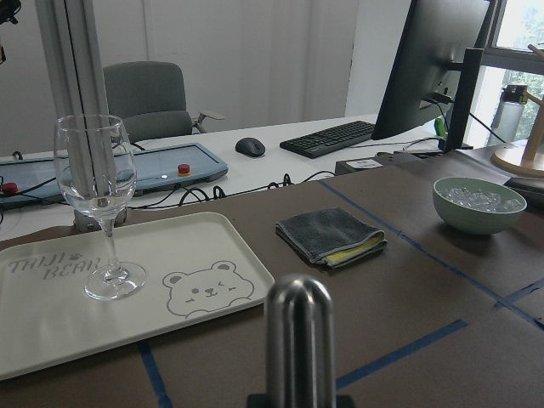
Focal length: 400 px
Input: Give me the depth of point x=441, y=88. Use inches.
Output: About 41 inches.
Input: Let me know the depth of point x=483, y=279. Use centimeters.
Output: About 52 centimeters.
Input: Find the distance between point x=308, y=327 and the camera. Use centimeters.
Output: About 10 centimeters.
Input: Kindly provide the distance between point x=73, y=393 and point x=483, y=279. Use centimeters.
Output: About 49 centimeters.
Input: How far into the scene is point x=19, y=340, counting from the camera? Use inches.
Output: About 15 inches.
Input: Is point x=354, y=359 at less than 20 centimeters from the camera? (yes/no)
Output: No.
